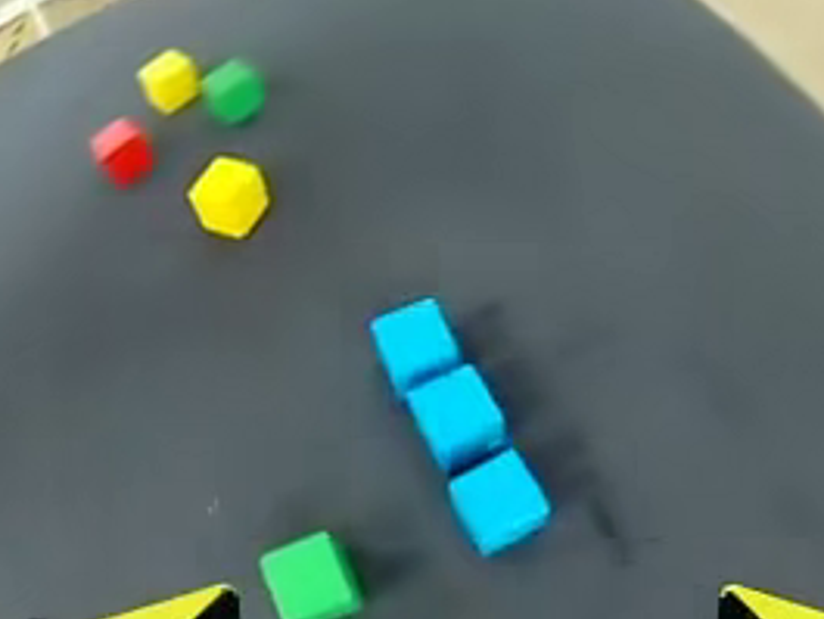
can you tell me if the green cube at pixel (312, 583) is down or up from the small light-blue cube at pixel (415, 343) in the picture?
down
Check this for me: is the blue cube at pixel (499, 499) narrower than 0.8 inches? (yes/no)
No.
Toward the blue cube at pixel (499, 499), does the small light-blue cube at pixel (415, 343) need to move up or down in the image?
down
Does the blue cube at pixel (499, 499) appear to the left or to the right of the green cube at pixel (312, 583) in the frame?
right
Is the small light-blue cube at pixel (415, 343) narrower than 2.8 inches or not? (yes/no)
Yes.
